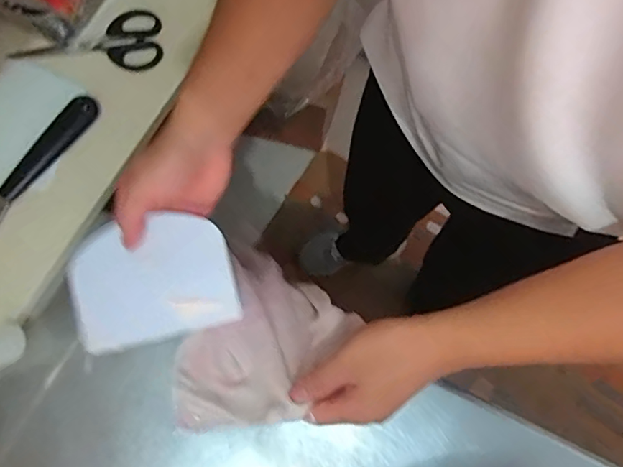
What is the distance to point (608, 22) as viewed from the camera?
22.4 cm

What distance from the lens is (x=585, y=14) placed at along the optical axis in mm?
227

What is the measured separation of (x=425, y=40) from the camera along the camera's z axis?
32.5 cm

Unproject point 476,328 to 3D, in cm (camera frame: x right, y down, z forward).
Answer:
(10.4, 6.1, 32.2)

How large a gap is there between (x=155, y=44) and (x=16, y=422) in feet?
1.210

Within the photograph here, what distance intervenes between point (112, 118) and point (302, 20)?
207mm

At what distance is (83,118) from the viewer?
437 millimetres

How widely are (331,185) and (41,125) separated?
0.935m

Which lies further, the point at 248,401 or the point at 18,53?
the point at 18,53

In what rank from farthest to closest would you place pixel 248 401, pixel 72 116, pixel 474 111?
1. pixel 72 116
2. pixel 248 401
3. pixel 474 111

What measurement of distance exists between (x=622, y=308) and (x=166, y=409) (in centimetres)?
34.3

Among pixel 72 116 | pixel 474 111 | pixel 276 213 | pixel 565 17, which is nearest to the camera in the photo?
pixel 565 17

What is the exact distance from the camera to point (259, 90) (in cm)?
36.4

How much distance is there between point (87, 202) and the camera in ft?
1.416

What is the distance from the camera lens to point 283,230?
1.262 m

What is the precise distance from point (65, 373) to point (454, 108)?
37.9cm

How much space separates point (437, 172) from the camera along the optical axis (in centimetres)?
48.1

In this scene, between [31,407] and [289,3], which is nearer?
[289,3]

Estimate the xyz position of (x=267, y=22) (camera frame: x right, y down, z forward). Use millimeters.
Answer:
(-31, -146, 339)

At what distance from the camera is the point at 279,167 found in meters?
1.296

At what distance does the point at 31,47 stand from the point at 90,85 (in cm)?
7.9

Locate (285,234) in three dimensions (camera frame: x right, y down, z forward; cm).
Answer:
(-6.8, 0.3, 125.6)

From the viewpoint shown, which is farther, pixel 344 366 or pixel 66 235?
pixel 66 235
